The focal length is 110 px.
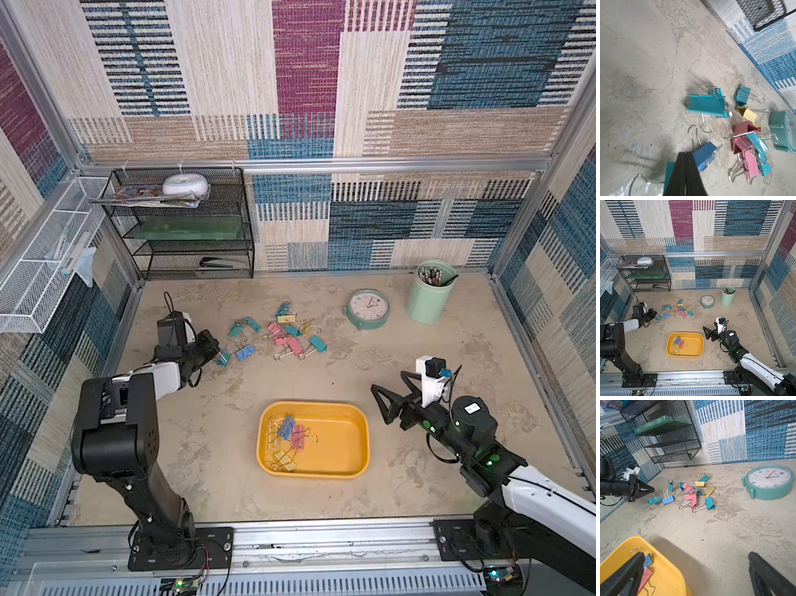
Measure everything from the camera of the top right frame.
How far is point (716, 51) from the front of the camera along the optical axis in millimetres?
249

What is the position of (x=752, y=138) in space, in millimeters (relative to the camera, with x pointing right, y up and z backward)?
(108, -76, -239)

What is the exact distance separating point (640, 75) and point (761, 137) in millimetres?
343

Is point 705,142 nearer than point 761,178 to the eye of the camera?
Yes

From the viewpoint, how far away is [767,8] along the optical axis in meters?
0.18

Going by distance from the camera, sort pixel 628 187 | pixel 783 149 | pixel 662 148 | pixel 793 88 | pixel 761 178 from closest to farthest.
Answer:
pixel 628 187
pixel 662 148
pixel 761 178
pixel 783 149
pixel 793 88

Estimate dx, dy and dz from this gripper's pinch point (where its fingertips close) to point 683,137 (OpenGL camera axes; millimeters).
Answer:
(-11, -4, -59)

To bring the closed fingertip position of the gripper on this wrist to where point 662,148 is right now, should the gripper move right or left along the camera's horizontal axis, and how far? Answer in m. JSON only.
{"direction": "left", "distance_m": 0.034}

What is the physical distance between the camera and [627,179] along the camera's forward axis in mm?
104

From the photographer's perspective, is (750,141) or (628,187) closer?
(628,187)

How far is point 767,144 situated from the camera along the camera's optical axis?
1.155ft

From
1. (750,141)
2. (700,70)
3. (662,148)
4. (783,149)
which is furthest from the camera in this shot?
(783,149)

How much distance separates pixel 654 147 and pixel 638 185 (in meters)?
0.04

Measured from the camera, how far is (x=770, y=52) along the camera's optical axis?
0.39m

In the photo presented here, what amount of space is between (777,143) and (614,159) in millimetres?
437

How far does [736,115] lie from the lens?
264 mm

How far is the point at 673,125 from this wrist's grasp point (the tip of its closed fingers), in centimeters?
5.8

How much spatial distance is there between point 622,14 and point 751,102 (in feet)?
1.10

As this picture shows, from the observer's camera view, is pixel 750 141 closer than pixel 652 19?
No

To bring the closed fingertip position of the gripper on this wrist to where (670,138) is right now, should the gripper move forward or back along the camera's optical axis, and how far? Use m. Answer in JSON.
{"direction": "forward", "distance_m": 0.046}

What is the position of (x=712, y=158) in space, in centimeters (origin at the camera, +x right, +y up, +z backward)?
(2.1, -8.7, -17.4)

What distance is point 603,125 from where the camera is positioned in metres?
0.10

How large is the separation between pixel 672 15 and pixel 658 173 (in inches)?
8.60

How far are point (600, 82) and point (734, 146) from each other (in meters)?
0.23

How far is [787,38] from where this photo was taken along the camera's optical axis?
0.34 meters

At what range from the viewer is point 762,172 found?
28.3cm

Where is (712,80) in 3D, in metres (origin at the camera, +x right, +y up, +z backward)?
(0.028, 0.033, -0.223)
